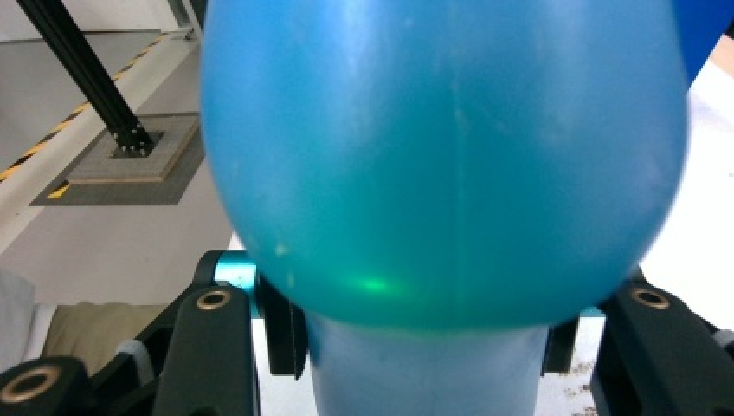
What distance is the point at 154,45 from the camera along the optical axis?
2.559 m

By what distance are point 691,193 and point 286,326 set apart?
1.144 feet

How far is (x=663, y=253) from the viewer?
25.8cm

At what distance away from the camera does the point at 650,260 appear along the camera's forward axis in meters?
0.256

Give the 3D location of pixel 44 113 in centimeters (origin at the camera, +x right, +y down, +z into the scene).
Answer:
(-169.6, -49.3, 196.4)

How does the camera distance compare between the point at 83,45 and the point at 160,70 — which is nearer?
the point at 83,45

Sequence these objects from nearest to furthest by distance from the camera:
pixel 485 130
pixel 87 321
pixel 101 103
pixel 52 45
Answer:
pixel 485 130, pixel 87 321, pixel 52 45, pixel 101 103

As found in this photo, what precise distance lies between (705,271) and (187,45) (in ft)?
9.485

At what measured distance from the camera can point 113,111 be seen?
57.46 inches

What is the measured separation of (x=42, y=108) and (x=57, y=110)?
11.2 centimetres

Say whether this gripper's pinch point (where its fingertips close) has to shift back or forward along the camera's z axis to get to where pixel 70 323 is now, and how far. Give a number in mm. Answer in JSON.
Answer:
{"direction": "forward", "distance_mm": 273}

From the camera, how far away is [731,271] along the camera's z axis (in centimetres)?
24.4

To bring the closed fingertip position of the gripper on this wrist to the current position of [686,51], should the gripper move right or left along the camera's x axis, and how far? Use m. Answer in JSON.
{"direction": "right", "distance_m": 0.240}

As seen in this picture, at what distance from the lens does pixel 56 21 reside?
1169 millimetres

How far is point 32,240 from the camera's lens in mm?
1318

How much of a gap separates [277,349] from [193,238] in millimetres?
1305

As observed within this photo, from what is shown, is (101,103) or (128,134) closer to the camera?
(101,103)

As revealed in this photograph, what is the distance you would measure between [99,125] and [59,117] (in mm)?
282

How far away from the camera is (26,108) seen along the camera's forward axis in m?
2.028

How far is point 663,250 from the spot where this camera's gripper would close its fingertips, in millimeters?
248

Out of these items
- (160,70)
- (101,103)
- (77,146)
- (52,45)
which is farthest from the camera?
(160,70)

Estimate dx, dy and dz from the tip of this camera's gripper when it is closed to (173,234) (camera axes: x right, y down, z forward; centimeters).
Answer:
(-66.5, 8.7, 116.5)

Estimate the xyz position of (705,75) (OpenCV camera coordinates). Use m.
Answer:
(0.373, -0.145, 0.412)

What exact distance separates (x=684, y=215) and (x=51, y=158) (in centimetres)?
218.0

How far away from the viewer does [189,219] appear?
1.320 meters

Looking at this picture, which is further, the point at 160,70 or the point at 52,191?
the point at 160,70

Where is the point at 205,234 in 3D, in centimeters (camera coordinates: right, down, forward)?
(-54.3, 9.3, 126.4)
